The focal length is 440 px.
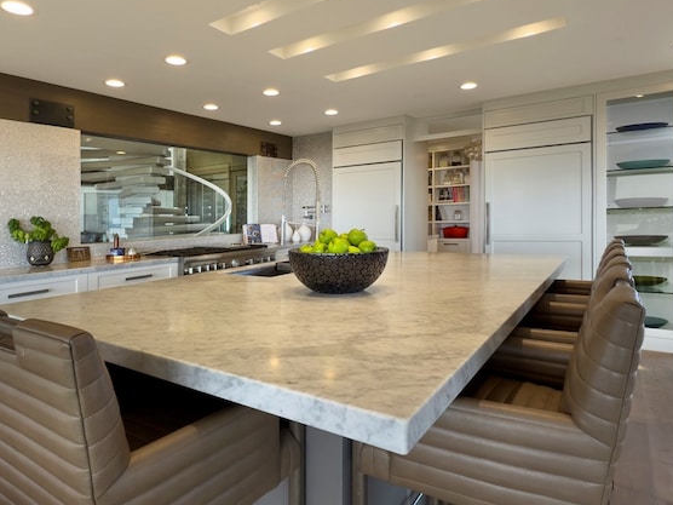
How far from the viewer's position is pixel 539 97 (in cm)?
400

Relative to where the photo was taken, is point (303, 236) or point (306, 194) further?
point (306, 194)

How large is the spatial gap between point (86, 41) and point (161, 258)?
165 centimetres

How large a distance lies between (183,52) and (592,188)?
3.47 m

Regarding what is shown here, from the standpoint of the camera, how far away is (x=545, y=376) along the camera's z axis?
1.49 m

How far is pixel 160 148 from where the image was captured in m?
4.51

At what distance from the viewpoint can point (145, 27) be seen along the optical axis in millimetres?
2490

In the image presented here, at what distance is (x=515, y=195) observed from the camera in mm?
4245

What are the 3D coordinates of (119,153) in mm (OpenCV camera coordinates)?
(-2041, -931, 4108)

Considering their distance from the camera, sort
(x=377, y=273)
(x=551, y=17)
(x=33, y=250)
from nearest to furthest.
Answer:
(x=377, y=273) → (x=551, y=17) → (x=33, y=250)

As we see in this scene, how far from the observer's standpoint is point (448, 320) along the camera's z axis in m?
1.14

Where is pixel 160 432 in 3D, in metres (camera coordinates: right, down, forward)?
(-0.41, 0.42, 1.02)

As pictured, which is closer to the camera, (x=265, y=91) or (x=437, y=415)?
(x=437, y=415)

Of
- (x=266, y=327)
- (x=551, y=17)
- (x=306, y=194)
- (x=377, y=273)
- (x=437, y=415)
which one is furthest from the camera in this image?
(x=306, y=194)

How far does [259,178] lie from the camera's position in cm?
539

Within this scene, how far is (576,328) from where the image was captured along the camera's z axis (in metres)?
2.03

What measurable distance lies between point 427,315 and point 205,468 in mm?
662

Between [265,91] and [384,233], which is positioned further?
[384,233]

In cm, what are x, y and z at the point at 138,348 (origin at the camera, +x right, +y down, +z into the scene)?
(-41, 20, 90)

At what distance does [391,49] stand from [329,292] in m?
2.02

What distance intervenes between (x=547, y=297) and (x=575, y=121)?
2369mm

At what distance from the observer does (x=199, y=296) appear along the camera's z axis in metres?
1.58

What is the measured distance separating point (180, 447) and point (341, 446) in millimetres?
400
